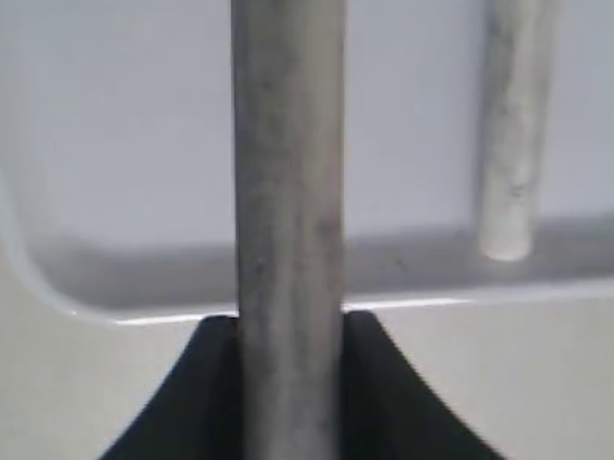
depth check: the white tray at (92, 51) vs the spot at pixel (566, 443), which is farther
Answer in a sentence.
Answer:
Between the white tray at (92, 51) and the spot at pixel (566, 443), the object deeper in the scene is the spot at pixel (566, 443).
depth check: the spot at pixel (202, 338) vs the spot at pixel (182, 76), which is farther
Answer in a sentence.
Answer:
Between the spot at pixel (202, 338) and the spot at pixel (182, 76), the object deeper in the scene is the spot at pixel (182, 76).
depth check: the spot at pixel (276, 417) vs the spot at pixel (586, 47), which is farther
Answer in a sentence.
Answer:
Between the spot at pixel (276, 417) and the spot at pixel (586, 47), the object deeper in the scene is the spot at pixel (586, 47).
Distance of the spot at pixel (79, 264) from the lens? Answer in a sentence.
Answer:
The spot at pixel (79, 264) has a depth from the camera of 21.9 centimeters.
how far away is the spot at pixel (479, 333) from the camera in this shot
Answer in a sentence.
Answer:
The spot at pixel (479, 333) has a depth from the camera of 23.5 centimeters.
